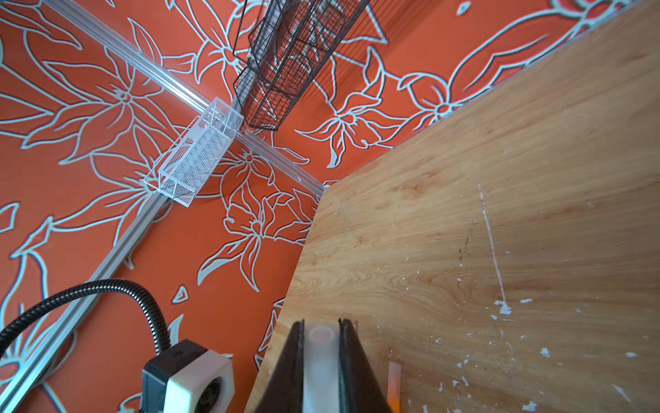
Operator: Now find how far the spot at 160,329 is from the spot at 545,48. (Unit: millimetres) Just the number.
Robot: 632
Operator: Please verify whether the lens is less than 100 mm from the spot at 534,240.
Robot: no
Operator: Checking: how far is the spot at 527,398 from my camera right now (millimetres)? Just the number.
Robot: 202
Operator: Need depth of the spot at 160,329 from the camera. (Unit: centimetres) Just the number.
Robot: 18.5
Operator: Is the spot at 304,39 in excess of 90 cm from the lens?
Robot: no
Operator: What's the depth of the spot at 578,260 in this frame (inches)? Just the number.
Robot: 8.6
